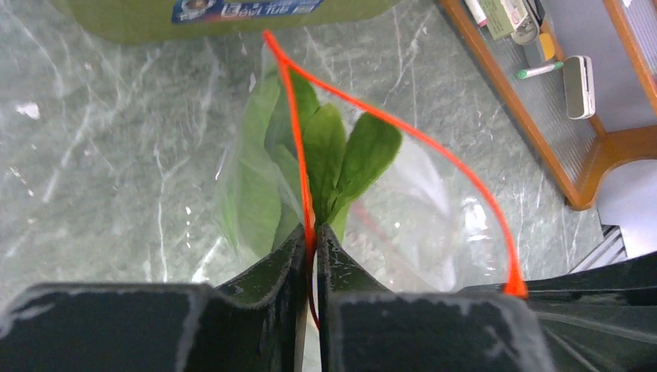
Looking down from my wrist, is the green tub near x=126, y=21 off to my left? Yes
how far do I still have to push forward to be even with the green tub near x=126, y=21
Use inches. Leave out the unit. 6.0
